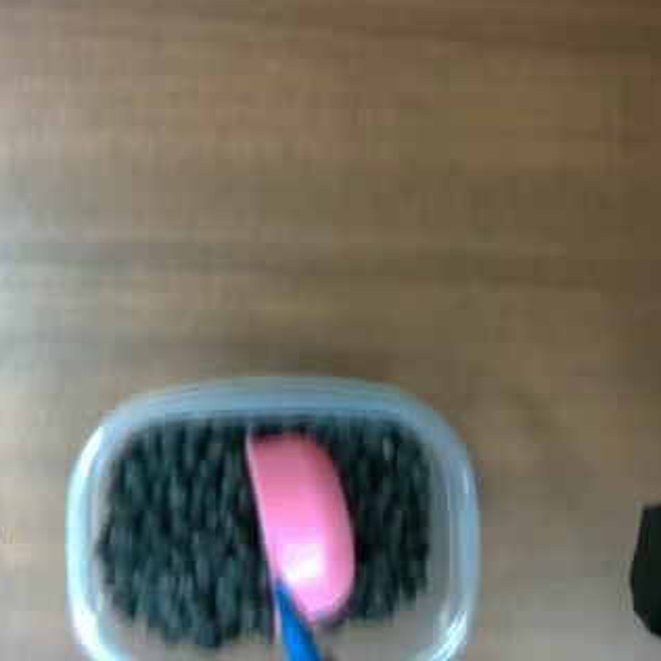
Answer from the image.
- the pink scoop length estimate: 7.0 cm.
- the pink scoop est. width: 3.3 cm.
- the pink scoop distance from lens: 26.5 cm.
